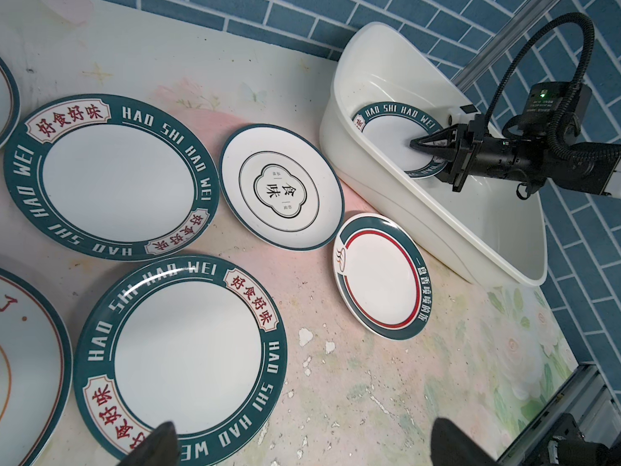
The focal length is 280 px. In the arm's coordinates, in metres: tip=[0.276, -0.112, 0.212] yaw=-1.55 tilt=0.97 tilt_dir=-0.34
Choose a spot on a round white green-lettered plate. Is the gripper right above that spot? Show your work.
Round white green-lettered plate: at (381, 272)
Going straight down, the gripper lands at: (205, 407)
Offset right in the image ~ 0.232 m
Offset up in the image ~ 0.166 m
Image right, in the arm's axes = (cos(yaw), sin(yaw)) = (cos(-1.55), sin(-1.55)) = (0.021, -1.000)
Image up, in the arm's axes = (-sin(yaw), cos(yaw)) = (1.000, 0.021)
Move = offset right * image right + offset up * image up = 0.232 * (0.021, -1.000) + 0.166 * (1.000, 0.021) = (0.171, -0.229) m
Goal = tip + move = (0.276, -0.112) + (0.171, -0.229) = (0.447, -0.341) m
Length of the move = sqrt(0.171**2 + (-0.229)**2) = 0.286 m
Lined up (within 0.02 m)? 0.286 >= 0.02, so no
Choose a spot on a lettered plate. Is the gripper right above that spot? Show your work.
Lettered plate: at (110, 174)
Going straight down, the gripper lands at: (205, 407)
Offset right in the image ~ -0.123 m
Offset up in the image ~ 0.206 m
Image right, in the arm's axes = (cos(yaw), sin(yaw)) = (cos(-1.55), sin(-1.55)) = (0.021, -1.000)
Image up, in the arm's axes = (-sin(yaw), cos(yaw)) = (1.000, 0.021)
Move = offset right * image right + offset up * image up = -0.123 * (0.021, -1.000) + 0.206 * (1.000, 0.021) = (0.203, 0.127) m
Goal = tip + move = (0.276, -0.112) + (0.203, 0.127) = (0.479, 0.015) m
Length of the move = sqrt(0.203**2 + 0.127**2) = 0.239 m
Lined up (within 0.02 m)? 0.239 >= 0.02, so no
